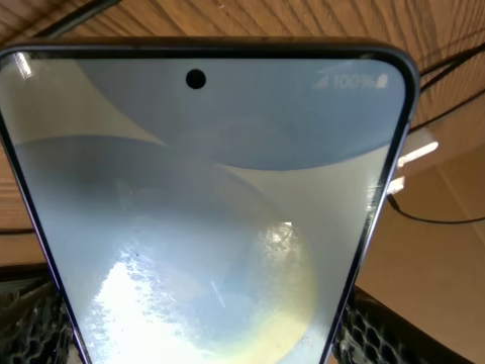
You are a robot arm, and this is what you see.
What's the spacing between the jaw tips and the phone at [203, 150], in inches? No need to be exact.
The fingertips are 2 inches from the phone at [203, 150].
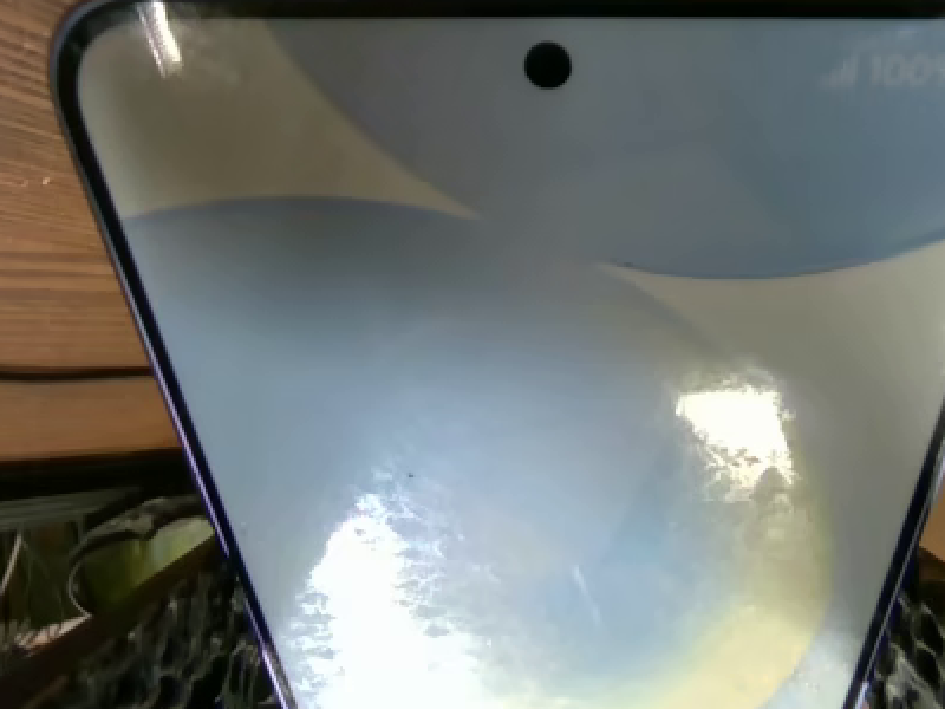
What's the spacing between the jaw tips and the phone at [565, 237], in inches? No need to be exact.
The fingertips are 2 inches from the phone at [565, 237].
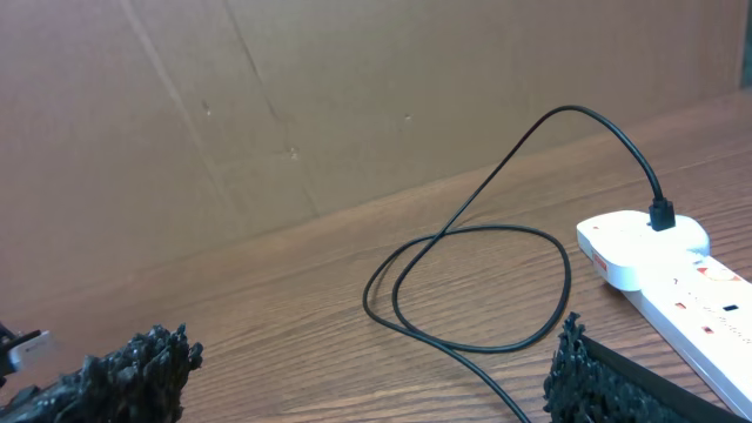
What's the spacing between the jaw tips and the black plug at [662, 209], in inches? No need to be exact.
The fingertips are 11 inches from the black plug at [662, 209].
